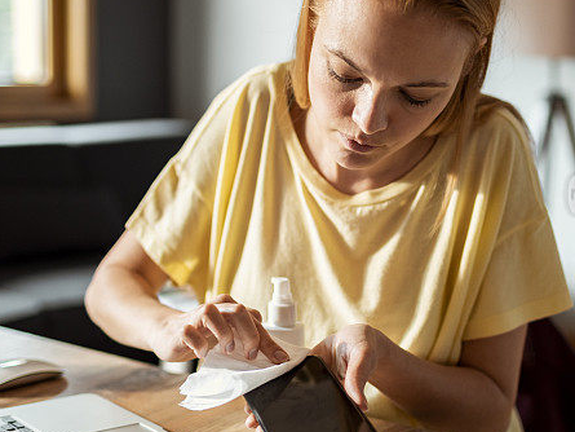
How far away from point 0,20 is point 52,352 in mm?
3202

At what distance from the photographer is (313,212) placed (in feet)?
4.05

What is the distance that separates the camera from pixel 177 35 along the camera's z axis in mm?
4833

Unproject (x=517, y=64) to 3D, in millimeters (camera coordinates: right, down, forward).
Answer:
(948, -626, 3876)

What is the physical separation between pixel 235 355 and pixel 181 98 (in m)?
4.09

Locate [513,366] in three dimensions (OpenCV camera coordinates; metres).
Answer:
(0.27, 0.18, 1.15)

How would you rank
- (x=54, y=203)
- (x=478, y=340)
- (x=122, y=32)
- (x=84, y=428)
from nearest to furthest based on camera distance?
(x=84, y=428), (x=478, y=340), (x=54, y=203), (x=122, y=32)

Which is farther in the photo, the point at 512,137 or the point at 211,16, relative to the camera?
the point at 211,16

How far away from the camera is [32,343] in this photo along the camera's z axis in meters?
1.31

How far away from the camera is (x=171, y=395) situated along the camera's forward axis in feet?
3.60

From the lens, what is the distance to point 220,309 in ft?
2.92

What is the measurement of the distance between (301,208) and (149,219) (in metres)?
0.21

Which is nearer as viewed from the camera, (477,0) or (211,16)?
(477,0)

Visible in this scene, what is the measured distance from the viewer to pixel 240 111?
4.25 feet

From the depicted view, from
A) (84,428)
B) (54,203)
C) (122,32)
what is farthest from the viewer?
(122,32)

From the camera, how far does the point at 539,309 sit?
1.13 meters

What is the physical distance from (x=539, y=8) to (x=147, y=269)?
2591 millimetres

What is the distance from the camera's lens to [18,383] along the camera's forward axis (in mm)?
1121

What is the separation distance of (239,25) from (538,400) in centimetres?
352

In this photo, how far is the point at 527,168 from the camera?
3.89ft

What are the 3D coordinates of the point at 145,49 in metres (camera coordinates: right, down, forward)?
(-0.70, -0.82, 4.72)

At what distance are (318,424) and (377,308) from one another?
0.44 m
